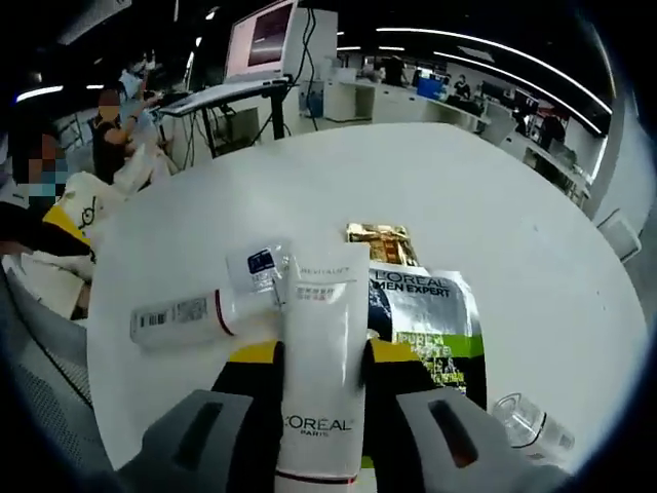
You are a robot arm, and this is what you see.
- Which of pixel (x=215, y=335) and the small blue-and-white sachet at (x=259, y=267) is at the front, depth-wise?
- pixel (x=215, y=335)
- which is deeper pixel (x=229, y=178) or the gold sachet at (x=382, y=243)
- pixel (x=229, y=178)
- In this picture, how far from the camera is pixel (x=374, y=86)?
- approximately 2.283 m
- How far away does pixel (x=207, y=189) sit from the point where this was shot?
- approximately 0.282 m
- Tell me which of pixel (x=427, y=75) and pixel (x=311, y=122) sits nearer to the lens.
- pixel (x=311, y=122)
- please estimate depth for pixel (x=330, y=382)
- approximately 0.095 m
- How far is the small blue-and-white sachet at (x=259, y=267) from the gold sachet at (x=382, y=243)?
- approximately 0.114 m
